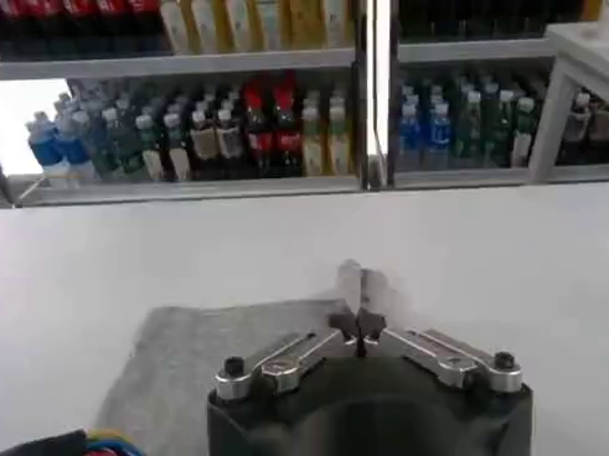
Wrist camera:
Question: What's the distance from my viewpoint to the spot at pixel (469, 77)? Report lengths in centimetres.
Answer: 100.0 cm

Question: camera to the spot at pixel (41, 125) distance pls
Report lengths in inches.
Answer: 44.7 in

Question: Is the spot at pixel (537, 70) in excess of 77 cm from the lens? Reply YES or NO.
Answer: YES

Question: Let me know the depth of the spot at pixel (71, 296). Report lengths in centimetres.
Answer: 24.2 cm

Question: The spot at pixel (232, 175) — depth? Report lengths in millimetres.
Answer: 1142 mm

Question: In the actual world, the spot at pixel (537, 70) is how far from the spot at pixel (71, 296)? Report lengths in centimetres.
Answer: 114.1 cm

